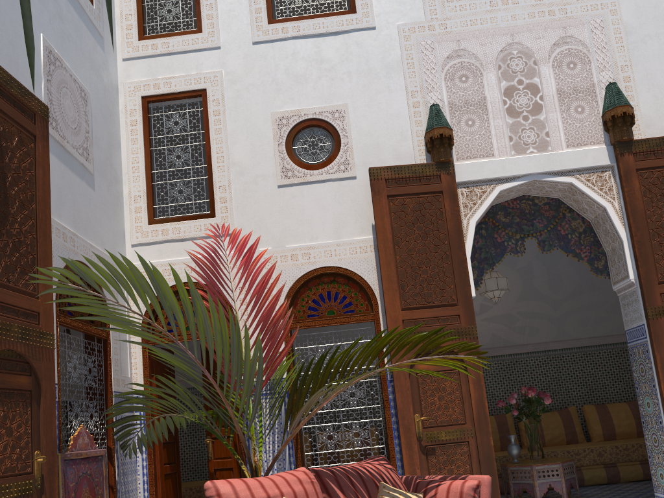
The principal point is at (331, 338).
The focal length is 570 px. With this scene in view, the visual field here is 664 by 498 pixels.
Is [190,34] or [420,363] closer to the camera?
[420,363]

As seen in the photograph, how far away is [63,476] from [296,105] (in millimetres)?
2859

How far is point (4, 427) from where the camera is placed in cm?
224

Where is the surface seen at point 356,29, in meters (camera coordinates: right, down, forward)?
(0.18, -2.22, 4.09)

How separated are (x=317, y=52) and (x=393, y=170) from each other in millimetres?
1095

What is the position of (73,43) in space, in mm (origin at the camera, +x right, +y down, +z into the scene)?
(-1566, -1788, 3443)

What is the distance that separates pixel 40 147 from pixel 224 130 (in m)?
1.58

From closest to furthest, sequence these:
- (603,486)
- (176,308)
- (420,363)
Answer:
(176,308)
(420,363)
(603,486)

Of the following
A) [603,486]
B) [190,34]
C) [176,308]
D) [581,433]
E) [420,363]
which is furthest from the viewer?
[581,433]

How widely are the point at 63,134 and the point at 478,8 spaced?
117 inches

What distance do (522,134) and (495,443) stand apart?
2961mm

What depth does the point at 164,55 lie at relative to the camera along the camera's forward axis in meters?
4.13

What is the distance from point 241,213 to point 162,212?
9.36 feet

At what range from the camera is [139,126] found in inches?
160

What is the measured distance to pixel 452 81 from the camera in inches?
157

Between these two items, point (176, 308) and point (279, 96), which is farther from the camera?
point (279, 96)

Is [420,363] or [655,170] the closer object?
[420,363]

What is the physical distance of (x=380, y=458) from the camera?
2.94 m

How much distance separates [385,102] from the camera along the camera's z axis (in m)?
3.99

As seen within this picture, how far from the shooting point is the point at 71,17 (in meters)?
3.45

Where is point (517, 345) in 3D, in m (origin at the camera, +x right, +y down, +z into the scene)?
(1.96, 0.07, 5.98)

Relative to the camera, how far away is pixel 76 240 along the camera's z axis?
3.20 metres

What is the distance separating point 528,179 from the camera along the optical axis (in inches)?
152
